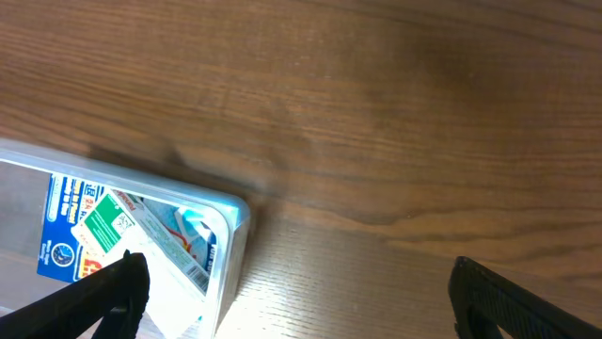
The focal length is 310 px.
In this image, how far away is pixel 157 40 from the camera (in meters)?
0.286

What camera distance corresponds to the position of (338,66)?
0.883 feet

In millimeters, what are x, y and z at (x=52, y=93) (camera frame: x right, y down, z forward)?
(-244, -74, 299)

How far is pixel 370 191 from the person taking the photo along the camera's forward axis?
0.883 ft

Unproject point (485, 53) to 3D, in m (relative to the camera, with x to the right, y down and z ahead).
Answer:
(0.158, -0.097, 0.255)

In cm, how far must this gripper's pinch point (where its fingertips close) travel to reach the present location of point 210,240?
17.6

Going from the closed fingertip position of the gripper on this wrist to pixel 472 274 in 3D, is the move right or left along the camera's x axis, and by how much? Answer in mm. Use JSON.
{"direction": "right", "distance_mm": 48}

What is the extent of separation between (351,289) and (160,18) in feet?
1.006

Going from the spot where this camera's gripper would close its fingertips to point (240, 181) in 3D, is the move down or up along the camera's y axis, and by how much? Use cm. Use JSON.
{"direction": "up", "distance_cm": 2.3}

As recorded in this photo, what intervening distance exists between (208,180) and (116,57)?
5.86 inches

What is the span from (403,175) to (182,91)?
21.5 cm

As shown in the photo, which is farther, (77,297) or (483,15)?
(483,15)

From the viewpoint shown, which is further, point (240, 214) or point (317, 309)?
point (317, 309)

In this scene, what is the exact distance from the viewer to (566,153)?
9.87 inches

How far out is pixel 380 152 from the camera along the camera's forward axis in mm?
267

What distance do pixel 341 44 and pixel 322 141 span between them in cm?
8.7

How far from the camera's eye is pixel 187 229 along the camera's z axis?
10.02 inches

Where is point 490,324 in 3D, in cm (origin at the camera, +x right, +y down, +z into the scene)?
(5.2, 4.2, 8.1)

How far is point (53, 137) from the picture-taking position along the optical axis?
0.299 m

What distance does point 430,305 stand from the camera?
0.873 ft

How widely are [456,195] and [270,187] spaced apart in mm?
162

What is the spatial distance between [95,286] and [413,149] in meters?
0.247

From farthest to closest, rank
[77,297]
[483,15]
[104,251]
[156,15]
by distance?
[156,15]
[483,15]
[104,251]
[77,297]

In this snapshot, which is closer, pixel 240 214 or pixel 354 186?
pixel 240 214

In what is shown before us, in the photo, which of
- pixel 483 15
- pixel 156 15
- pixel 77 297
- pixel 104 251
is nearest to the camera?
pixel 77 297

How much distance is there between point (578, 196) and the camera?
0.251m

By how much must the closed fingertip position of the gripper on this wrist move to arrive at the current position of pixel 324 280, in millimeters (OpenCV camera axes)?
(24, 66, 181)
